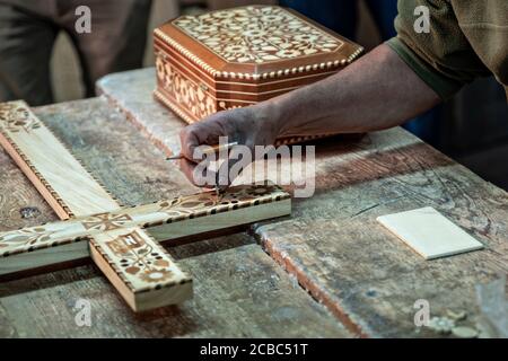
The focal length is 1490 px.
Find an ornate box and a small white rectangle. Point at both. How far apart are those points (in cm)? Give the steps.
Ornate box: at (242, 58), depth ≈ 207.0 cm
Small white rectangle: at (429, 232), depth ≈ 183.1 cm
Offset in the image plane ≈ 33.1 cm
Depth offset = 207.0 - 183.1 = 23.9 cm
Total distance = √(offset in the image plane² + depth offset²) = √(33.1² + 23.9²) = 40.8 cm
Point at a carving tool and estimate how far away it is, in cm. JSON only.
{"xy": [209, 152], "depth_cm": 192.3}
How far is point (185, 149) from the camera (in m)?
1.924
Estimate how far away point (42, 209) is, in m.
1.944
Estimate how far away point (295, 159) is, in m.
2.081
